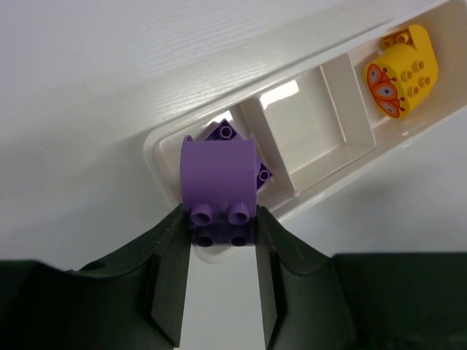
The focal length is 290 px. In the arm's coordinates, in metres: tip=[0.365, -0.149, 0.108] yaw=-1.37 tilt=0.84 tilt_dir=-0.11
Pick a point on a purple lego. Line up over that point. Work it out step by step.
Purple lego: at (217, 179)
Where the gripper would land: (223, 210)
Offset right in the image: about -0.007 m
Offset up in the image: about 0.019 m
Image right, in the arm's axes = (cos(yaw), sin(yaw)) = (cos(-1.37), sin(-1.37)) = (0.199, -0.980)
Image up, in the arm's axes = (-sin(yaw), cos(yaw)) = (0.980, 0.199)
Move = offset right * image right + offset up * image up = -0.007 * (0.199, -0.980) + 0.019 * (0.980, 0.199) = (0.017, 0.011) m
Goal = tip + move = (0.365, -0.149) + (0.017, 0.011) = (0.382, -0.138) m
Length of the move = sqrt(0.017^2 + 0.011^2) = 0.02025 m
Lined up before moving (within 0.02 m)? 0.02025 >= 0.02, so no
